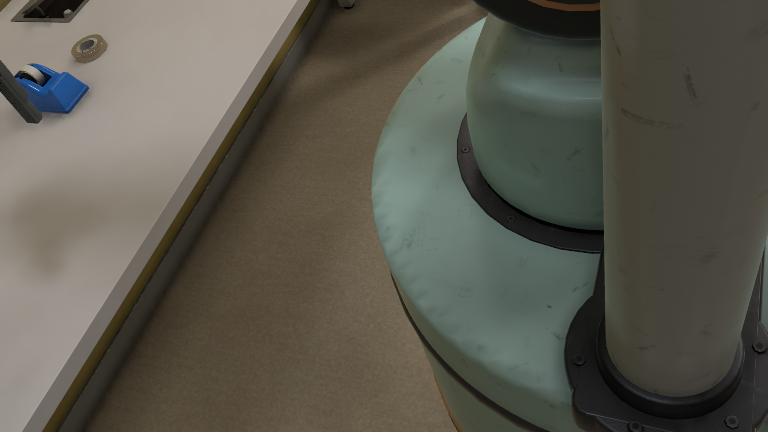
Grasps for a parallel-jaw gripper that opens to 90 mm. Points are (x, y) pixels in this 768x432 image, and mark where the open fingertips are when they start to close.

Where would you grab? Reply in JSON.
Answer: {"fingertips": [[68, 63], [111, 38]]}

